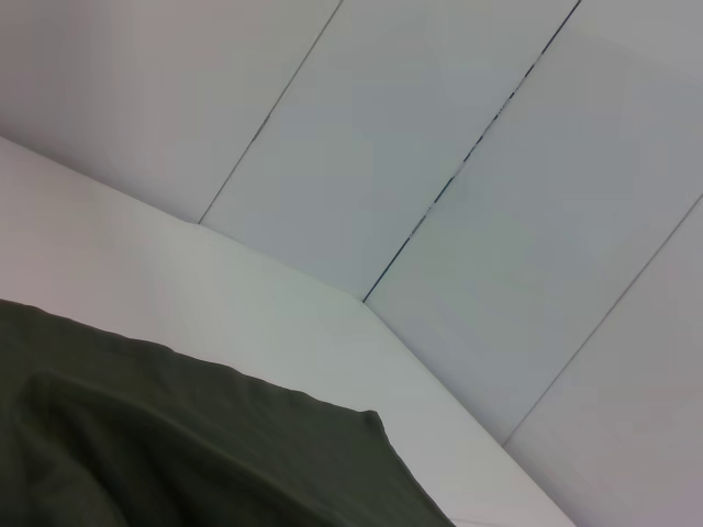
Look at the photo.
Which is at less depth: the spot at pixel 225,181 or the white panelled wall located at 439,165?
spot at pixel 225,181
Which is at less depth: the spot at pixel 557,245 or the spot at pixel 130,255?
spot at pixel 130,255
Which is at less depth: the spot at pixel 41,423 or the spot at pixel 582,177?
spot at pixel 41,423
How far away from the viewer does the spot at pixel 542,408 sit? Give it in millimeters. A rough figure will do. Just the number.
1031
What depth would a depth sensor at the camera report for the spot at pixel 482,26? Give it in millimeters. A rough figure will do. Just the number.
1130
